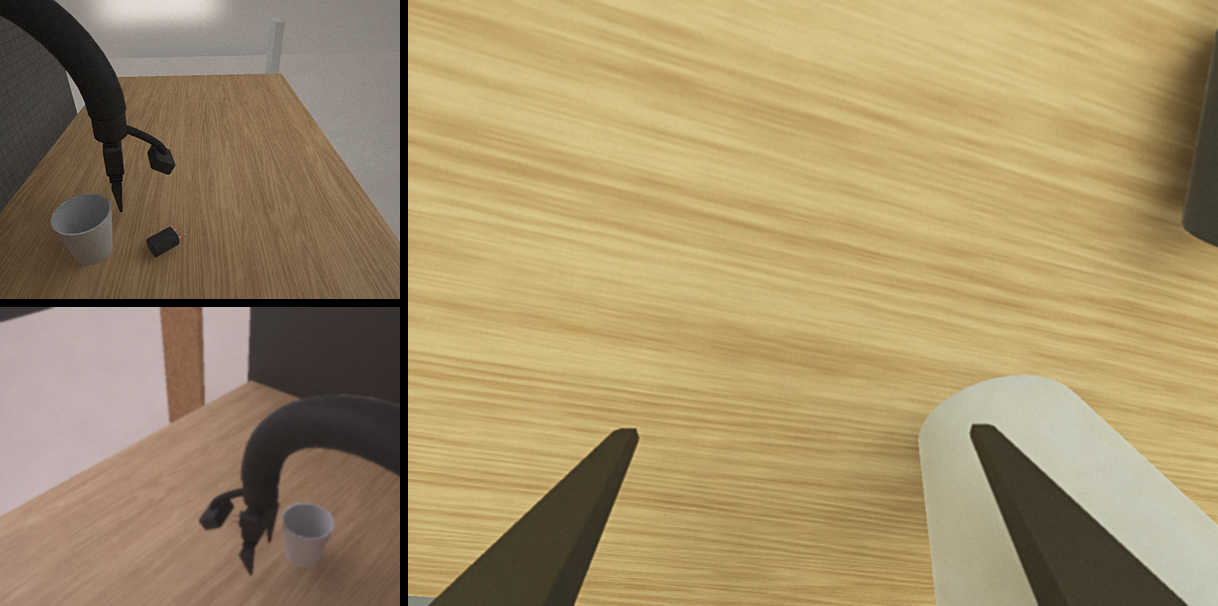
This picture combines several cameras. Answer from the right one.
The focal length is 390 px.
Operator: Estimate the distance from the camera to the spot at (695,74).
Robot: 8.4 cm
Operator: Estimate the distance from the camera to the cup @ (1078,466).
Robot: 10.3 cm
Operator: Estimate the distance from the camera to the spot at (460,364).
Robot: 12.8 cm
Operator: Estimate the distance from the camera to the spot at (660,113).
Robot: 8.8 cm
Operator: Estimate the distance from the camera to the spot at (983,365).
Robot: 13.5 cm
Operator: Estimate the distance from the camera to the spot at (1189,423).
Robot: 15.7 cm
